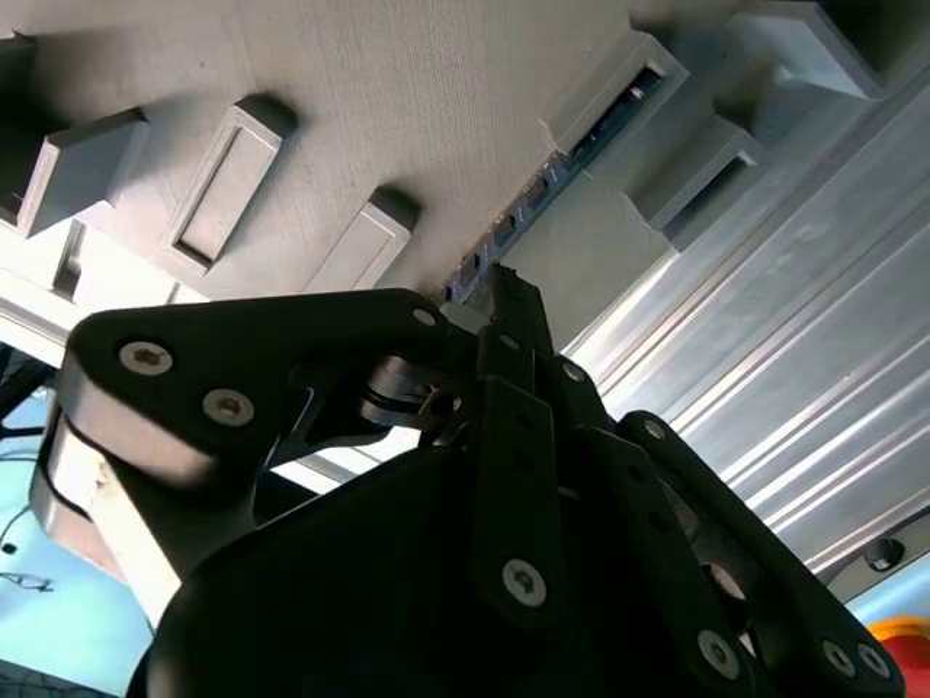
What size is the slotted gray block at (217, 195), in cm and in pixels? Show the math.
True size ≈ 6.0 cm
Endpoints: (181, 259), (273, 100)
Apparent size = √((273 − 181)² + (259 − 100)²) = 184 px
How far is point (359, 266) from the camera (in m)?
0.192
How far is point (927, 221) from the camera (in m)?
0.190
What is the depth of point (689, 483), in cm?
11.1
